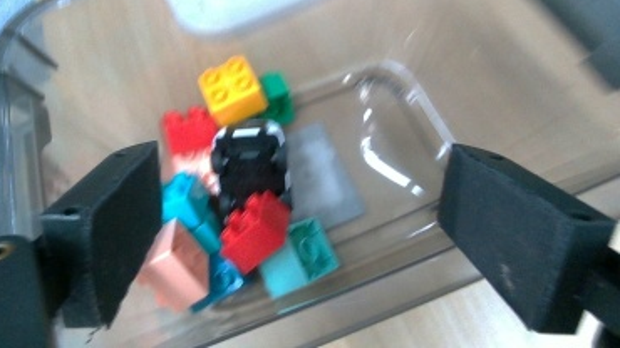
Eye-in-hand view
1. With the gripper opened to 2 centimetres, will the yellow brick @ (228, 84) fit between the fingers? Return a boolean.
false
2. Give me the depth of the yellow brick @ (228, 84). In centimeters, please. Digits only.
21.7
